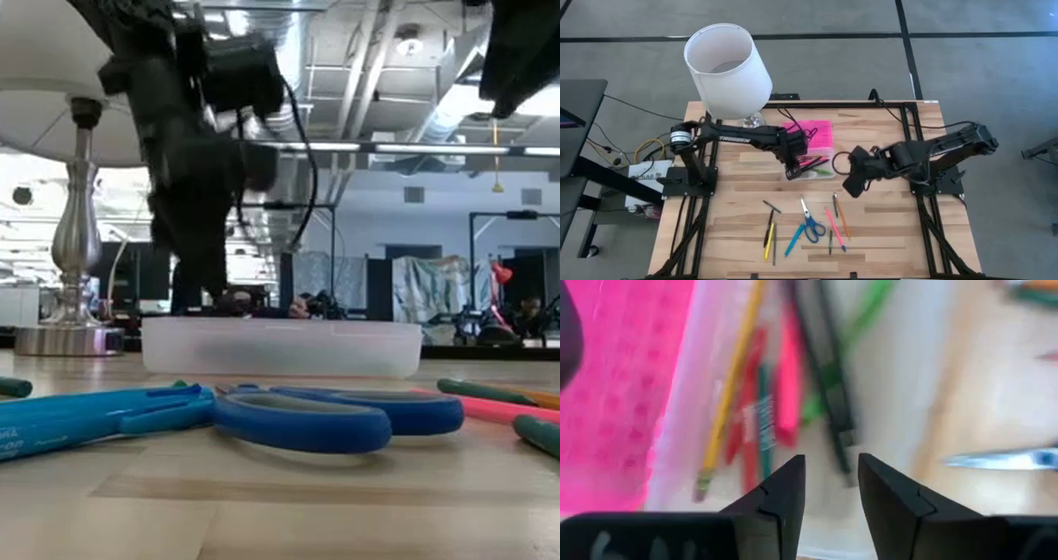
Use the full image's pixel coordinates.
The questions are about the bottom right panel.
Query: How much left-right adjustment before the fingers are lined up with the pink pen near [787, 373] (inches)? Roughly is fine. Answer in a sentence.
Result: The left/right displacement of the pink pen near [787, 373] relative to the tool tip is 1 in left.
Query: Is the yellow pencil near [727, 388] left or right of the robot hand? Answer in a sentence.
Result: Compared with the jaws, the yellow pencil near [727, 388] is off to the left.
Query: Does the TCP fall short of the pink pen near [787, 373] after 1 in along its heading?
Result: yes
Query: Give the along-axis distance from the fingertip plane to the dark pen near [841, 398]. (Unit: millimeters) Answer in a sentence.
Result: Counting only the direction the gripper points, the dark pen near [841, 398] is ahead of the jaw tips by 48 mm.
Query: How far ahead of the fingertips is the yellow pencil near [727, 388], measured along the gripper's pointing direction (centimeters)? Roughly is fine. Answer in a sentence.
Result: To be level with the yellow pencil near [727, 388], the gripper must still advance 5 cm.
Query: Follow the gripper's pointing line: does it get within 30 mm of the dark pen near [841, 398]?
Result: yes
